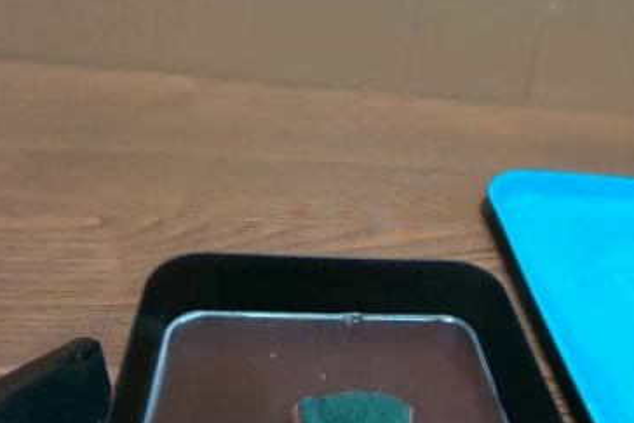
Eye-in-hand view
How much approach distance remains between the fingertips and the black tray near column 220, row 282 (centimetres)? Round it. about 18 cm
Side offset from my fingertips to the black tray near column 220, row 282 (centimetres)? Round it. 9 cm left
